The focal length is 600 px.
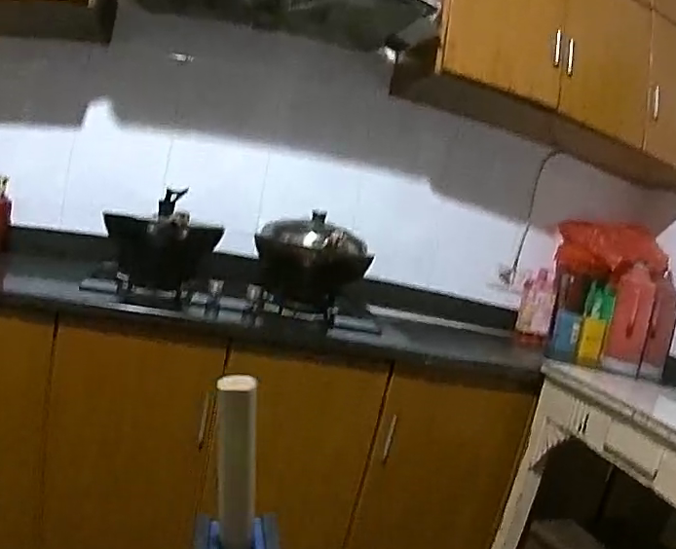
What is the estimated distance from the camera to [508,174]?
2.033m

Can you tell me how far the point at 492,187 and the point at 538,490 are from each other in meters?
1.034

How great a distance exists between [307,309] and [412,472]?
493 mm

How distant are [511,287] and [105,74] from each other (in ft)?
4.964

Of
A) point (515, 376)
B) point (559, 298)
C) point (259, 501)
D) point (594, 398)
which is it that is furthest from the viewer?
point (559, 298)

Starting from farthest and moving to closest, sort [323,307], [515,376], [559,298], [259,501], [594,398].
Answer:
[559,298]
[323,307]
[515,376]
[259,501]
[594,398]

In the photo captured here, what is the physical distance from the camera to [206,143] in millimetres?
1768

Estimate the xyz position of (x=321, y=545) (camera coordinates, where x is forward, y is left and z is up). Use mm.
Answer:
(1398, 27, -678)

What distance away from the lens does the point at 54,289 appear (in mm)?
1244

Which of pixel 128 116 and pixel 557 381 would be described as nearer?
pixel 557 381

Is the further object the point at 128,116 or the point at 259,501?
the point at 128,116

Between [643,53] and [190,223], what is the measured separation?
155.0cm

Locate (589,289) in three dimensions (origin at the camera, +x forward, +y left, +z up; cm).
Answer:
(199.5, -89.5, -2.1)

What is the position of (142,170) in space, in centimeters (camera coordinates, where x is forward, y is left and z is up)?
(172.6, 57.4, 32.7)

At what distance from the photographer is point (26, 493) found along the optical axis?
1.188 metres

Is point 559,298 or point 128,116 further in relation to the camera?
point 559,298

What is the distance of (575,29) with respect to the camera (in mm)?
1639

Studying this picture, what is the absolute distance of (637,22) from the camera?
5.583 feet

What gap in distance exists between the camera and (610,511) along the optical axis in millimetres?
1593

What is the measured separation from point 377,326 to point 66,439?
837 mm

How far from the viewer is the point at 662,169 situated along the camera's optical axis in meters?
1.868

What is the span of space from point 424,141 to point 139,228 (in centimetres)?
100.0

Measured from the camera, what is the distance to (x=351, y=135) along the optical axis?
6.170ft
